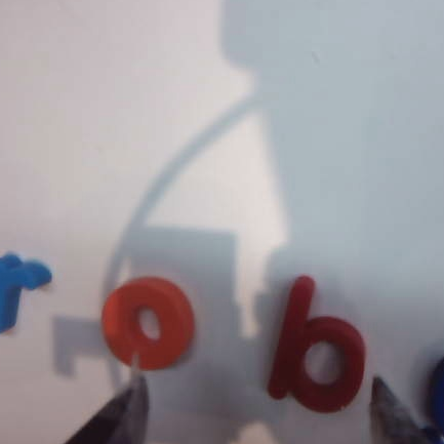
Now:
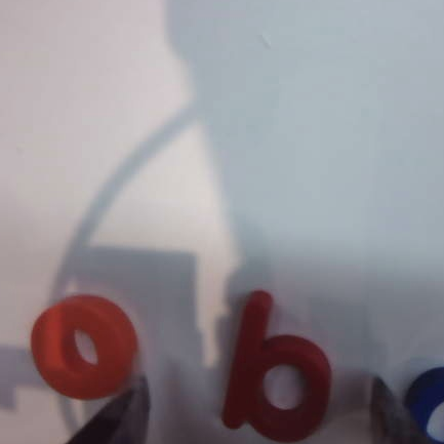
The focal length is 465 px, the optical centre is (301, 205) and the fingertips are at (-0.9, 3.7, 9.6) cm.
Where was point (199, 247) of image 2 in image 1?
[254, 233]
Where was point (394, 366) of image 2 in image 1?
[423, 346]
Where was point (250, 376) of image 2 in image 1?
[293, 352]
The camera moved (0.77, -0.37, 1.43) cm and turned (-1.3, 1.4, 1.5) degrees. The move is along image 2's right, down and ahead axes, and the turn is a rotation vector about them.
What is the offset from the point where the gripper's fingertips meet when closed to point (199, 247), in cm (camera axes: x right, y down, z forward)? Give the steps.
Match in image 1: (254, 233)
Lens distortion: small
With the camera's turn undone = (254, 233) rotated by (1.3, -1.4, -1.5) degrees = (243, 224)
Disparity in x = 243 - 199 = 44 px
Pixels from centre = 243 - 301 = -58 px
Depth = (focal length * move right - pixels from centre * move ahead) / disparity = (465 * 0.77 - (-58) * 1.43) / 44 = (358.05 - (-82.94)) / 44 = 440.99 / 44 = 10.0 cm
Right of the camera = (x - centre x) * depth / focal length = (199 - 301) * 10.0 / 465 = -2.2 cm
Down from the camera = (y - centre y) * depth / focal length = (247 - 205) * 10.0 / 465 = 0.9 cm
From the fingertips = (right, down, depth) - fingertips = (-2.2, 0.9, 10.0) - (-0.9, 3.7, 9.6) = (-1.3, -2.8, 0.4) cm
Would the fingertips close on that exact spot? no
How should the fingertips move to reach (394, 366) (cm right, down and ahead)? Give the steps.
Match in image 1: (423, 346)
Lens distortion: small
With the camera's turn undone = (423, 346) rotated by (1.3, -1.4, -1.5) degrees = (414, 331)
Disparity in y = 331 - 366 = -35 px
Pixels from centre = 331 - 205 = 126 px
Depth = (focal length * move down - pixels from centre * move ahead) / disparity = (465 * (-0.37) - 126 * 1.43) / (-35) = (-172.05 - 180.18) / (-35) = -352.23 / (-35) = 10.1 cm
Right of the camera = (x - centre x) * depth / focal length = (394 - 301) * 10.1 / 465 = 2.0 cm
Down from the camera = (y - centre y) * depth / focal length = (366 - 205) * 10.1 / 465 = 3.5 cm
From the fingertips = (right, down, depth) - fingertips = (2.0, 3.5, 10.1) - (-0.9, 3.7, 9.6) = (2.9, -0.2, 0.5) cm
Would the fingertips close on that exact spot? maybe
